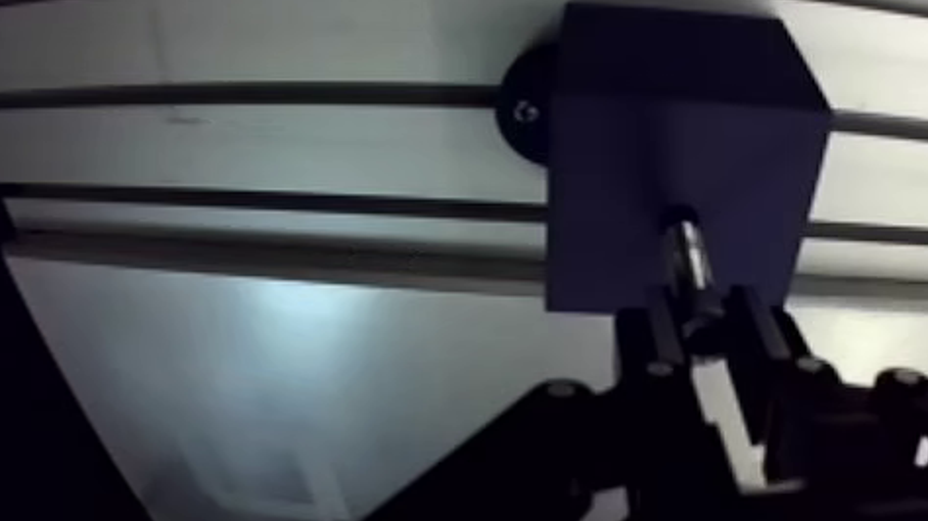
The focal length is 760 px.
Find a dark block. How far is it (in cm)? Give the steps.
Location: (694, 116)
Edges: (550, 156), (816, 172)
Span in the image = √((816 − 550)² + (172 − 156)²) = 266 px
Actual span ≈ 7.2 cm
Distance = focal length × actual span / span in the image = 760 × 7.2 / 266 = 20.6 cm
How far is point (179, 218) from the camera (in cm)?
30.5
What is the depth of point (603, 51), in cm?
20.9
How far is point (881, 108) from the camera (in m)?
0.26
